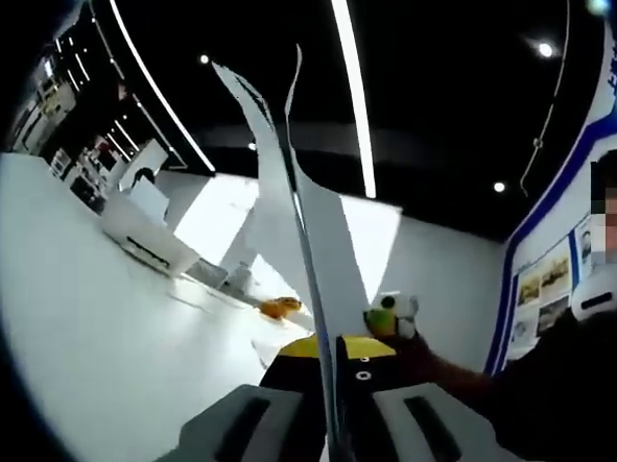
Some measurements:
Of the spot at pixel [412, 269] and the spot at pixel [305, 144], the camera is closer to the spot at pixel [412, 269].
Seen from the camera, the spot at pixel [319, 123] lies at a depth of 258 cm.
The spot at pixel [339, 126] and the spot at pixel [305, 144] are 65 cm apart.
The distance between the camera and the spot at pixel [339, 126] comes out to 250 cm.
The spot at pixel [381, 154] is at a depth of 256 cm.
The spot at pixel [213, 142] has a depth from the camera of 387 cm.
